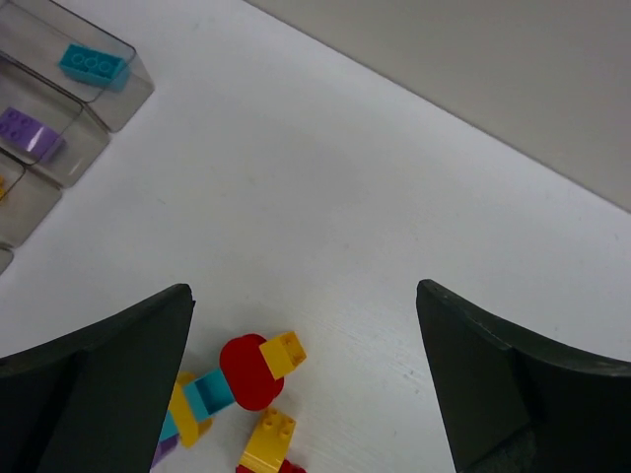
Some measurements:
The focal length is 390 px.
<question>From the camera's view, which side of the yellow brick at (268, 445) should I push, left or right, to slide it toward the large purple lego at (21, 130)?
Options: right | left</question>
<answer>right</answer>
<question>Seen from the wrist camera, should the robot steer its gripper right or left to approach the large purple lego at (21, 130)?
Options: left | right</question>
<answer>left</answer>
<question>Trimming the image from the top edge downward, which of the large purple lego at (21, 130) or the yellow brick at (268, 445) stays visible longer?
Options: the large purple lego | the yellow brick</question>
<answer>the yellow brick</answer>
